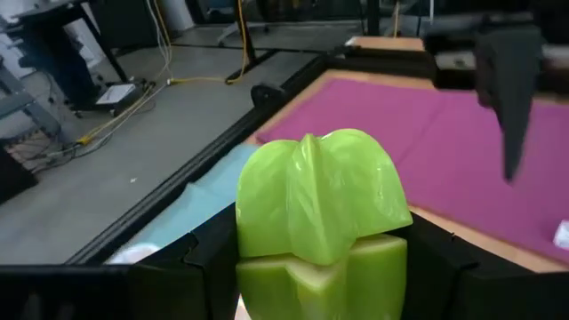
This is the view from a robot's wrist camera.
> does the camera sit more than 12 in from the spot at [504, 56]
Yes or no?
No.
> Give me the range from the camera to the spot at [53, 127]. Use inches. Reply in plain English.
The range from the camera to the spot at [53, 127] is 107.6 in.
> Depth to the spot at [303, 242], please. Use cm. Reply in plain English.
The estimated depth of the spot at [303, 242] from the camera is 7.3 cm.
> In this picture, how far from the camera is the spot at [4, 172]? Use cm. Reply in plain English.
In this image, the depth of the spot at [4, 172] is roughly 217.4 cm.
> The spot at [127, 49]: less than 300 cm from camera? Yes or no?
No.
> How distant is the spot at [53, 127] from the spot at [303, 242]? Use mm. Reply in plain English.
The vector from the spot at [303, 242] to the spot at [53, 127] has a length of 3502 mm.
